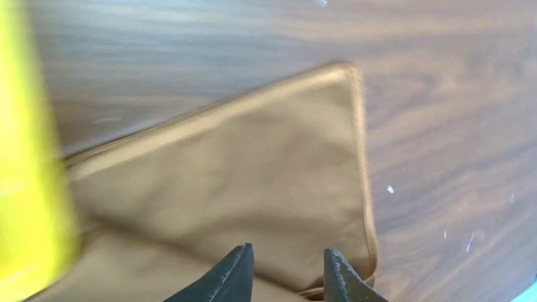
**Question:** How far across, left or right, is the napkin located at column 241, row 175 from the jaws?
A) left by 3.3 centimetres
B) right by 3.3 centimetres
**Answer:** A

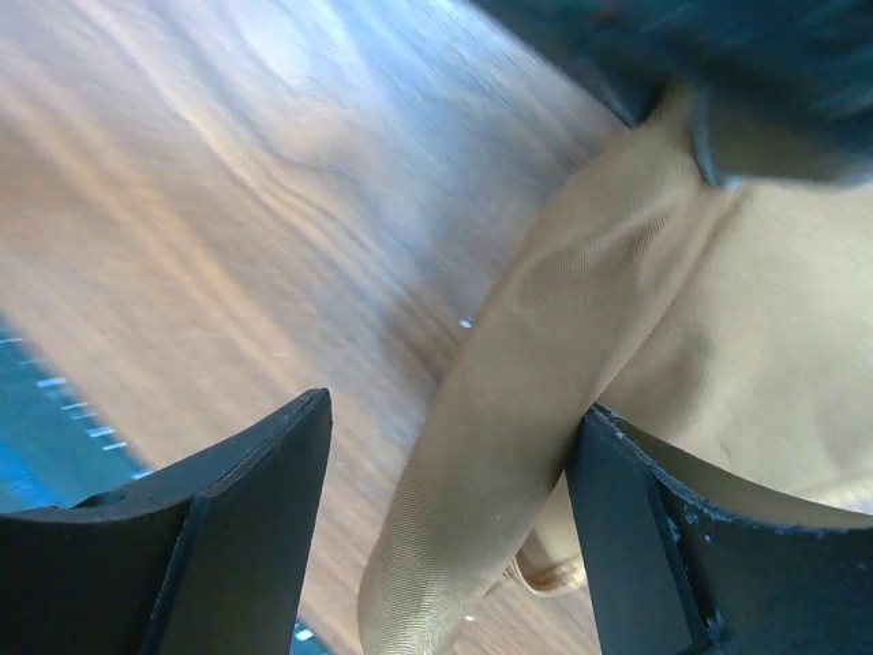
**Question:** How far across, left or right, is the napkin located at column 546, row 355 from the jaws?
A) right by 2.5 centimetres
B) left by 2.5 centimetres
**Answer:** A

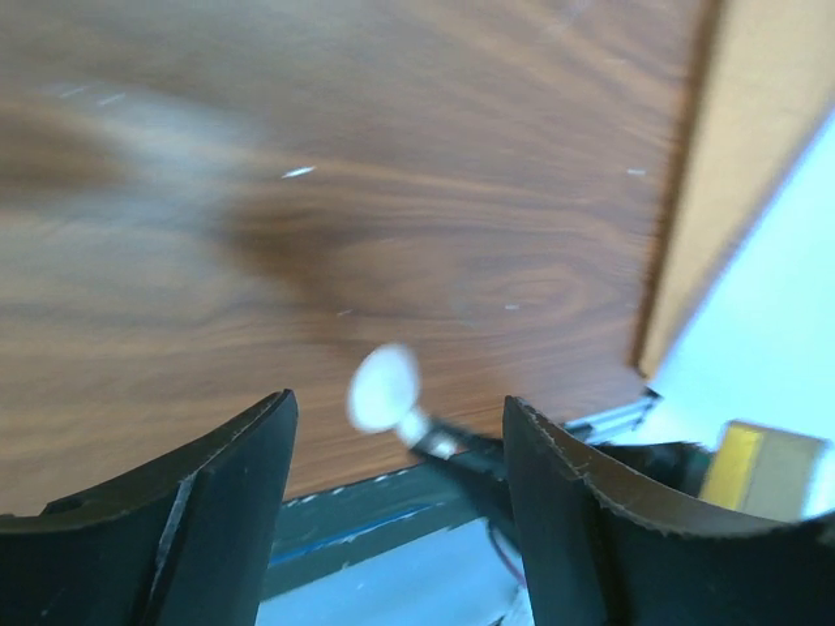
**Question:** How far across, left or right, is the spoon located at column 385, row 389 from the jaws?
**Answer:** Left by 0.7 centimetres

